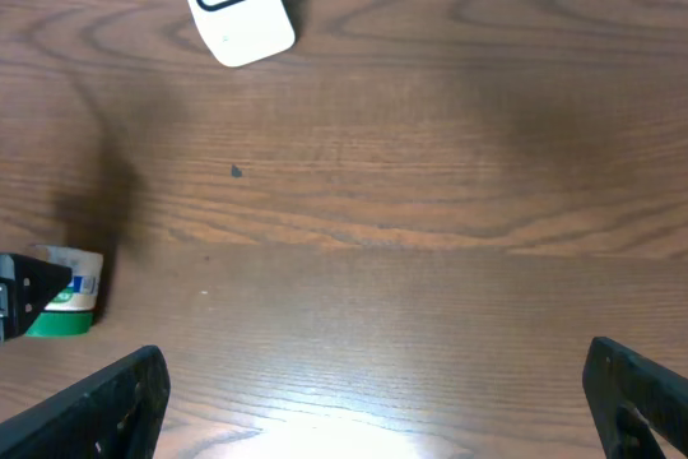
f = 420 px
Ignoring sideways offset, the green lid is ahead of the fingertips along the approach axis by 241 mm.
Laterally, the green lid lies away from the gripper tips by 296 mm to the left.
